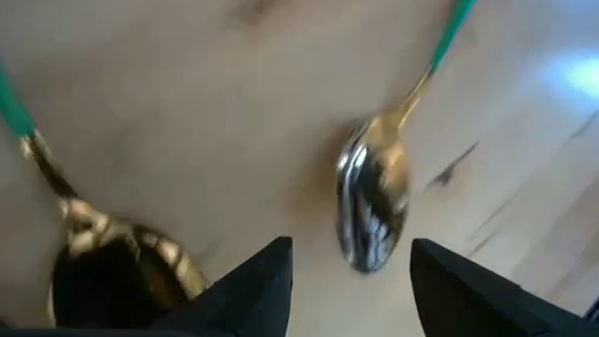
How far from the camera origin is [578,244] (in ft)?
0.902

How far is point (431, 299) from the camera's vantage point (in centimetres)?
7.9

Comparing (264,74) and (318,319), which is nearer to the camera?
(264,74)

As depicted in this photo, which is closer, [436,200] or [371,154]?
[371,154]

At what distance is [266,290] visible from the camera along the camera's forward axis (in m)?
0.073

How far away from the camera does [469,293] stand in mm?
66

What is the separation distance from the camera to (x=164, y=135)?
0.124 m

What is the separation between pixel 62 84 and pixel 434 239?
17.1 centimetres

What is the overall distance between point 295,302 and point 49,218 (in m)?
0.094

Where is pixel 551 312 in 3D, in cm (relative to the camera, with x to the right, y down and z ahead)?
(4.1, 2.3, 6.0)

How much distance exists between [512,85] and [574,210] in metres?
0.121

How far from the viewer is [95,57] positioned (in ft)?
0.368

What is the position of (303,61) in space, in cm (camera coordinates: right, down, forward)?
(0.1, -4.0, 14.5)

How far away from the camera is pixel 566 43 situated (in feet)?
0.759

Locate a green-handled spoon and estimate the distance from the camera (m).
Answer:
[380,181], 0.142 m

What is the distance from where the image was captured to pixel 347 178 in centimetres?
14.1

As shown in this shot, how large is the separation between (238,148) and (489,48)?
144 mm

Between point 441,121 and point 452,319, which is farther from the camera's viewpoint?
point 441,121
